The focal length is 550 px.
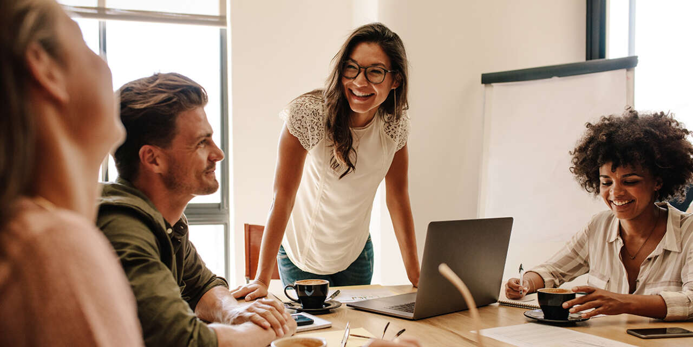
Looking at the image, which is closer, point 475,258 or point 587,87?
point 475,258

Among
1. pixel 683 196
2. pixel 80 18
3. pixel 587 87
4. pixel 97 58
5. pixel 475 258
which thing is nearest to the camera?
pixel 97 58

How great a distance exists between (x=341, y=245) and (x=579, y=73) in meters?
1.82

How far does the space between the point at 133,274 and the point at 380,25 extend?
53.7 inches

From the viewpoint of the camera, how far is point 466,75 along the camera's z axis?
11.1ft

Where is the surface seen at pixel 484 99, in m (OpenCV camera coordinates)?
(0.84, -0.45, 3.32)

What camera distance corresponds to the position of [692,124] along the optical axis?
110 inches

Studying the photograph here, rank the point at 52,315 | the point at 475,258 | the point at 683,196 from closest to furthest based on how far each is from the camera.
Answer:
the point at 52,315 → the point at 475,258 → the point at 683,196

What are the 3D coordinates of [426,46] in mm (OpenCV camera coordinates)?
(483, -768, 3320)

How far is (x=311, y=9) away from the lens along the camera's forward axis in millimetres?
3869

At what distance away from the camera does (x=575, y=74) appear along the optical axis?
9.97 feet

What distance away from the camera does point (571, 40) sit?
352 cm

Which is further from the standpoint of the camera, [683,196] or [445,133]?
[445,133]

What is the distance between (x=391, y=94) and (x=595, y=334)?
113 cm

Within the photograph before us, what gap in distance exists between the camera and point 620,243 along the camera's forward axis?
1792 mm

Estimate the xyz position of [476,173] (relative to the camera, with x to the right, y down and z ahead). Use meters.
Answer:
(0.81, 0.00, 3.42)

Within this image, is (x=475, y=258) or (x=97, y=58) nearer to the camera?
(x=97, y=58)

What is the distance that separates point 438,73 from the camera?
11.0 feet

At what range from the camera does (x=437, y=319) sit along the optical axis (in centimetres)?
142

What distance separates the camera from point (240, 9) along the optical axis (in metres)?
3.71

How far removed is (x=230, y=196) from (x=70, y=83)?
3624 mm

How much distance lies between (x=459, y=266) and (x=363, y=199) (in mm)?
658

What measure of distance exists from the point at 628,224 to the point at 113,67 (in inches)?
135
